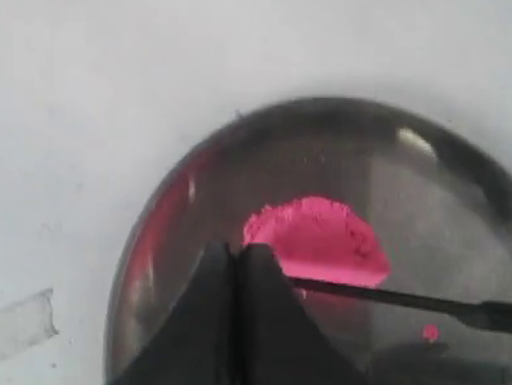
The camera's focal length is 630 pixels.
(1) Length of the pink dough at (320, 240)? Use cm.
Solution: It's about 6.7 centimeters long.
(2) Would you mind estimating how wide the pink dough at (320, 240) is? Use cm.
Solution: Probably around 3.8 centimeters.
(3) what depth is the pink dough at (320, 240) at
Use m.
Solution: I'd say 0.306 meters.
